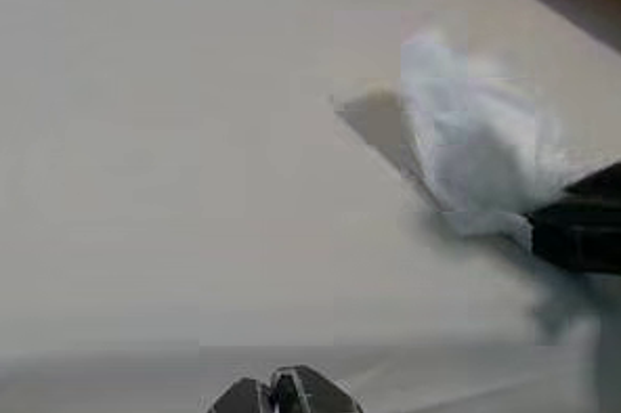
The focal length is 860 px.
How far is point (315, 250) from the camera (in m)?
0.310
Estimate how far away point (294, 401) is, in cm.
9.2
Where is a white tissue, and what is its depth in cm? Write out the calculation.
Position in the image: (489, 154)
Edge pixels: (402, 79), (538, 204)
Apparent size = √((538 - 402)² + (204 - 79)²) = 185 px
Real size ≈ 7.5 cm
Depth = focal length · real size / apparent size = 860 · 7.5 / 185 = 34.9 cm
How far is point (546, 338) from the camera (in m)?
0.307
